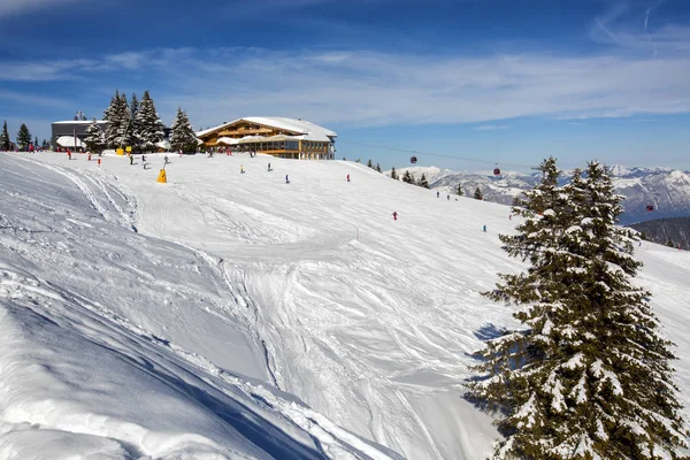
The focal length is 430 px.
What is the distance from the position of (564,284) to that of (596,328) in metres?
1.24

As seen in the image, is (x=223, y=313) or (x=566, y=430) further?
(x=223, y=313)

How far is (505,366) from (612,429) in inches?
107

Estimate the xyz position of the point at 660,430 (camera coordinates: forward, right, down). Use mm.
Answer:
(9805, 7213, 4585)

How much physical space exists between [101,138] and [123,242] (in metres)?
63.5

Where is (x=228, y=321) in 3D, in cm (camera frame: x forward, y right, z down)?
(1255, -341, 267)

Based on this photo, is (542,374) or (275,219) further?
(275,219)

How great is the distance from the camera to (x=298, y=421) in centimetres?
761

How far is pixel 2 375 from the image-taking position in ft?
15.9

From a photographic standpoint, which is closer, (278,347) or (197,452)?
(197,452)

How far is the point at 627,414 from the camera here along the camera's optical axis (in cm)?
1007

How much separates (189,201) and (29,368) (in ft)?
79.3

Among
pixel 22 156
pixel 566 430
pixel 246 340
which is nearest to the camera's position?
pixel 566 430

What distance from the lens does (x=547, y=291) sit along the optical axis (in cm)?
1122

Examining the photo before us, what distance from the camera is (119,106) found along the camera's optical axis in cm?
6544

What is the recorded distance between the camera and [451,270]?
25625 mm

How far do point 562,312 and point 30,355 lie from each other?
10538 millimetres

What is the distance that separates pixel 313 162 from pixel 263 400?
2268 inches

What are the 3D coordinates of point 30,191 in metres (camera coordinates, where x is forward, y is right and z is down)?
(18.08, -13.25, -1.62)

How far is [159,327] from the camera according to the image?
9969 millimetres

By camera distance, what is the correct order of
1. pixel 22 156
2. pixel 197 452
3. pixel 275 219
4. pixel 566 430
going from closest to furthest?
1. pixel 197 452
2. pixel 566 430
3. pixel 275 219
4. pixel 22 156

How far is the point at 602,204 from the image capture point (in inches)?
442

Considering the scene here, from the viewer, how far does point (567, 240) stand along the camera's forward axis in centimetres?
1098
